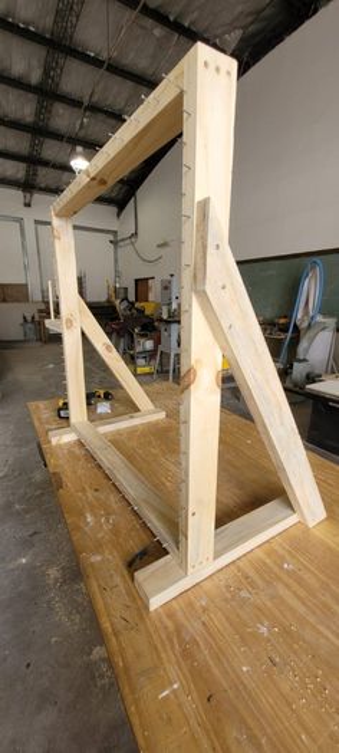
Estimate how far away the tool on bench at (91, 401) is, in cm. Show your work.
Endpoints: (57, 411), (113, 394)
Actual size ≈ 36.4 cm
Size in pixels = √((113 − 57)² + (411 − 394)²) = 59 px
Focal length ≈ 310 px
Distance = focal length × actual size ÷ size in pixels = 310 × 36.4 ÷ 59 = 191.3 cm
